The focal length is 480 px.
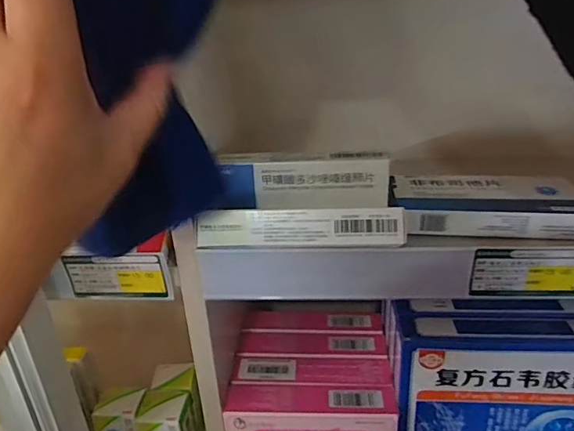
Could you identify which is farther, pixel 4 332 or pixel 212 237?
pixel 212 237

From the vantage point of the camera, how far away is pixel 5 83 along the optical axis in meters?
0.17

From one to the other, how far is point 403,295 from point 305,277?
70 mm

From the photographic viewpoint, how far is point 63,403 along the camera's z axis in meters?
0.36

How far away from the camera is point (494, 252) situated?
1.014ft

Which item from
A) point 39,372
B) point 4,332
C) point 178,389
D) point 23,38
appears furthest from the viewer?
point 178,389

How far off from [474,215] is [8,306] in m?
0.29

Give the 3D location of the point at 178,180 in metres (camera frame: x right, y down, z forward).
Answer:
(-0.061, -0.020, 0.269)

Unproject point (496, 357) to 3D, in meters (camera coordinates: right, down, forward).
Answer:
(0.160, 0.108, 0.368)

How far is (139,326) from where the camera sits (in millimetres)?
605

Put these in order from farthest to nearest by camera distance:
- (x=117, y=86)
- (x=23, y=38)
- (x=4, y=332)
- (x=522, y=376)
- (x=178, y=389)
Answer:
(x=178, y=389) → (x=522, y=376) → (x=117, y=86) → (x=4, y=332) → (x=23, y=38)

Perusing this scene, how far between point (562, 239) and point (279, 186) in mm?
205

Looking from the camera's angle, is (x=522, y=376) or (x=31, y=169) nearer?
(x=31, y=169)

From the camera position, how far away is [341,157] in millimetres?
340

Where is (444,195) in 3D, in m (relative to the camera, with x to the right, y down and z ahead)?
(0.120, -0.016, 0.364)

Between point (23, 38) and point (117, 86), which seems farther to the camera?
point (117, 86)

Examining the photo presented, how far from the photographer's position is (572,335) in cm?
36.2

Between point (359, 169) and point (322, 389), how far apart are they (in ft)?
0.65

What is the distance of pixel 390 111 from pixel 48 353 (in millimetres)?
373

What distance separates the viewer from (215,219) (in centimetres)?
29.0

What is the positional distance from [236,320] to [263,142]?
7.26 inches

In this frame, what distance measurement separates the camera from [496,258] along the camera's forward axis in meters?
0.31

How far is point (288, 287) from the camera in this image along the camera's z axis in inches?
13.57
